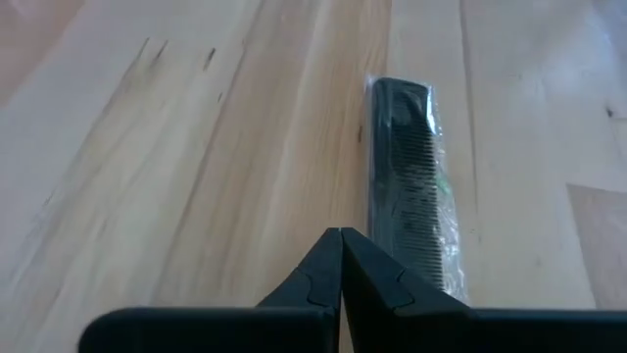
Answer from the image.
how far is it the comb at [409, 176] to the spot at pixel [304, 159]
Use a full sentence.
Measured point to point, the comb at [409, 176] and the spot at pixel [304, 159] are 4.7 centimeters apart.

Estimate how far the spot at pixel [213, 204] lies from the spot at pixel [144, 152] in the physical scene. Use a full sentence.
A string stretched from the spot at pixel [144, 152] to the spot at pixel [213, 204] would measure 4.1 centimeters.

Say the depth of the comb at [409, 176]. Use a full sentence.
From the viewpoint of this photo, the comb at [409, 176] is 13.8 centimeters away.

Give me the depth of the spot at pixel [13, 168]. Use a full sentence.
The spot at pixel [13, 168] is at a depth of 13.2 centimeters.

Estimate the distance from the camera to the spot at pixel [144, 152]. Use a full sentence.
The distance between the camera and the spot at pixel [144, 152] comes out to 13.9 centimeters.

